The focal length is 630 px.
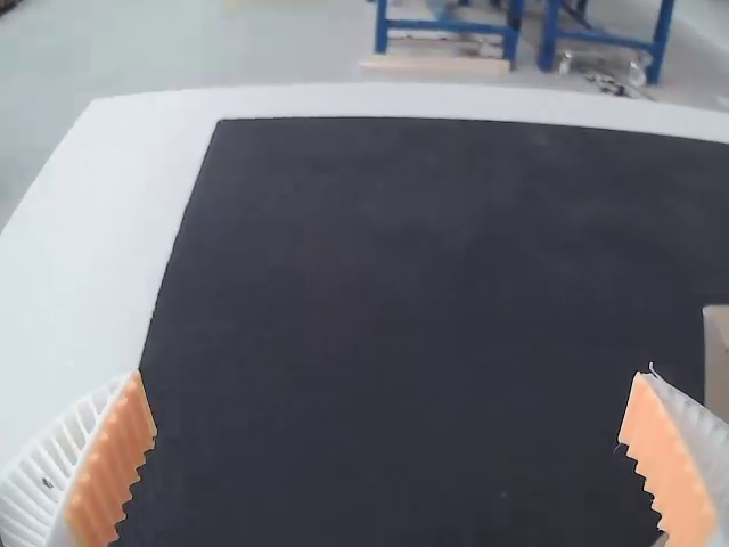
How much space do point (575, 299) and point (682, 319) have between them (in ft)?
0.398

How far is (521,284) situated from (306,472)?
0.292 m

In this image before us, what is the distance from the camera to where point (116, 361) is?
0.504 metres

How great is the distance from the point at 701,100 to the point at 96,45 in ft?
13.018

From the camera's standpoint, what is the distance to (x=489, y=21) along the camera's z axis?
3.649 metres

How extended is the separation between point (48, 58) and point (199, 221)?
3890 millimetres

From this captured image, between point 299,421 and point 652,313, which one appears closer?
point 299,421

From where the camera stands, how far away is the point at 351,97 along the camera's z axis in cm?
93.7

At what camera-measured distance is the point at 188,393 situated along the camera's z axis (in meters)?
0.484

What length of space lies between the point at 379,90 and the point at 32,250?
1.941ft

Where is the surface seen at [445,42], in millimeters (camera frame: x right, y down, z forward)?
(287, -1310, 3177)

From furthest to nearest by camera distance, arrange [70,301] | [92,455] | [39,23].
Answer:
1. [39,23]
2. [70,301]
3. [92,455]

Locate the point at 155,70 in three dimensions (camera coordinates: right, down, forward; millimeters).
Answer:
(-1377, -1244, 3213)

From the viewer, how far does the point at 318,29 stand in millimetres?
3711

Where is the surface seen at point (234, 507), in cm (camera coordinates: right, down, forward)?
(-11.3, 15.8, 40.9)

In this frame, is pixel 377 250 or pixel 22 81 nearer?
pixel 377 250

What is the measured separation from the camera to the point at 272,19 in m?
3.879

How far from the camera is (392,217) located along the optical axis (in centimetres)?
68.8

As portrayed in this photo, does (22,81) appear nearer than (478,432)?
No

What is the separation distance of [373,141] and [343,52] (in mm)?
2797

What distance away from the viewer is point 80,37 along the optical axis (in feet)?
12.464

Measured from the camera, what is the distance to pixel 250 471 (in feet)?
1.422

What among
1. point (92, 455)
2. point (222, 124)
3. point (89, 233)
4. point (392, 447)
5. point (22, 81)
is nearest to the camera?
point (92, 455)
